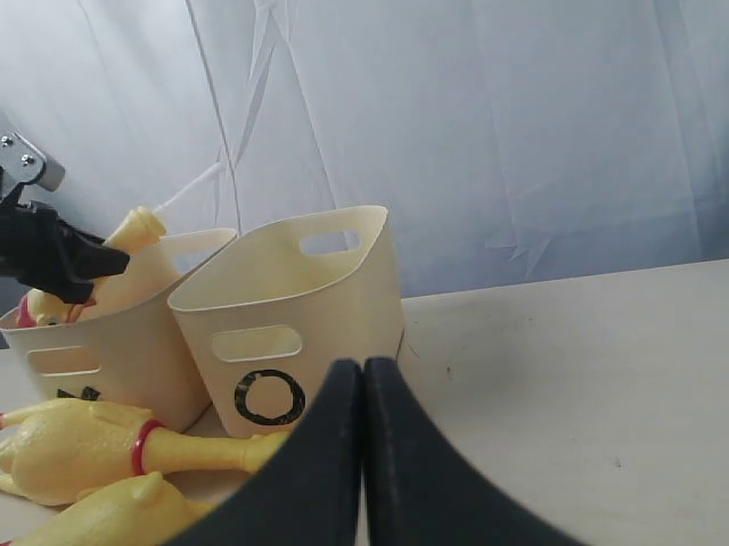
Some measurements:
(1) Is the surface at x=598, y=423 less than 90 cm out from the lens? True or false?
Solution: True.
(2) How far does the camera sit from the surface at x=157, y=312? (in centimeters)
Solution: 51.3 cm.
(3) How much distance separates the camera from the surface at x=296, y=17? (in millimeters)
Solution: 756 mm.
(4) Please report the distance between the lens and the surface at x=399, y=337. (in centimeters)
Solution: 61.3 cm.
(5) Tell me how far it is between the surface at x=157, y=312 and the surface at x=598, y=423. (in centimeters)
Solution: 38.4 cm.
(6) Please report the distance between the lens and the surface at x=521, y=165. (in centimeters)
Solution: 75.4 cm.
